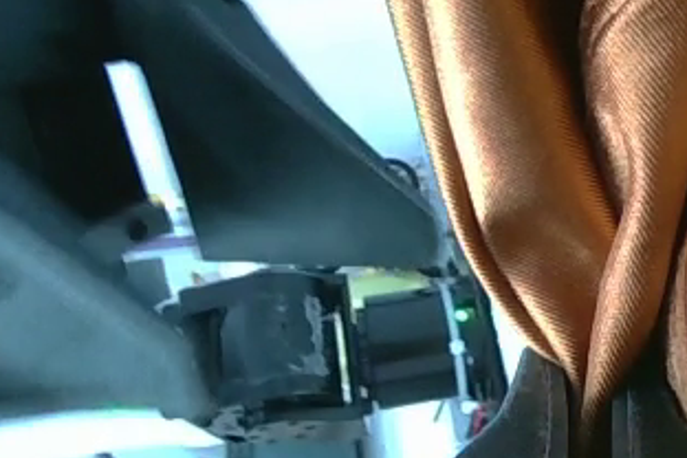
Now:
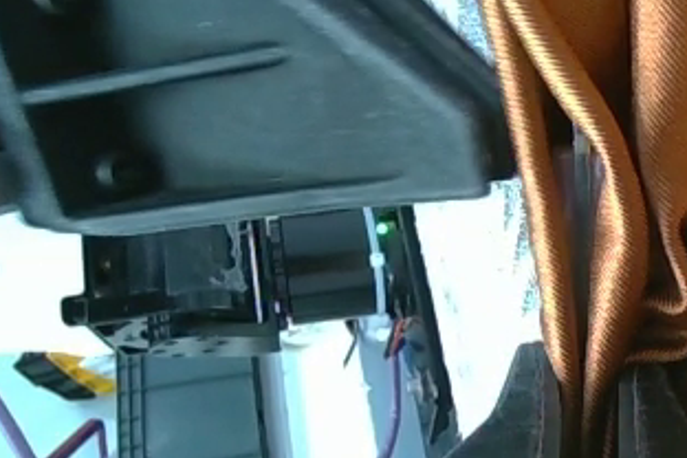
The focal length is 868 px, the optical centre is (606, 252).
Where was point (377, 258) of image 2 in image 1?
[457, 345]
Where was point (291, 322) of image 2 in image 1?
[377, 406]
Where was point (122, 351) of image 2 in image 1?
[229, 440]
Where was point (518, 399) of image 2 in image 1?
on the gripper
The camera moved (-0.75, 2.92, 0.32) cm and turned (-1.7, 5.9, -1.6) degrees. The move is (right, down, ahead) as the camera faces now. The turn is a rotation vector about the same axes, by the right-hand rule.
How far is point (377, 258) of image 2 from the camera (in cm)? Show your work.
In image 1: (457, 345)
Lens distortion: small
Without the rotation = (457, 345) rotated by (1.7, -5.9, 1.6) degrees = (361, 315)
Shift in y = 315 - 258 = 57 px
Pixels from centre = 315 - 252 = 63 px
Depth = (focal length × move down - pixels from centre × move ahead) / shift = (868 × 2.92 - 63 × 0.32) / 57 = (2534.56 - 20.16) / 57 = 2514.4 / 57 = 44.1 cm
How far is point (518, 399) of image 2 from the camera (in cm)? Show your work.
In image 1: it moves with the camera, so can't triangulate
Depth by eye ≈ 11.4 cm
